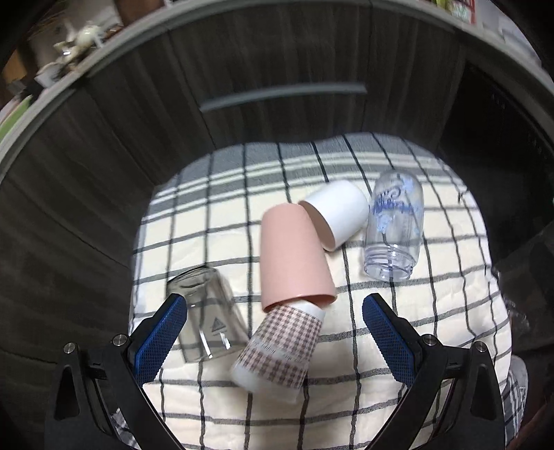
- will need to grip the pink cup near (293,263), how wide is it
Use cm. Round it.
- 6 cm
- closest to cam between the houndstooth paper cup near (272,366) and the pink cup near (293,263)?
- The houndstooth paper cup
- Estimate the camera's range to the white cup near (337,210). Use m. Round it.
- 0.21 m
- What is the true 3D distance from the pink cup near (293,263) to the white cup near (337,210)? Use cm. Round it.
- 7 cm
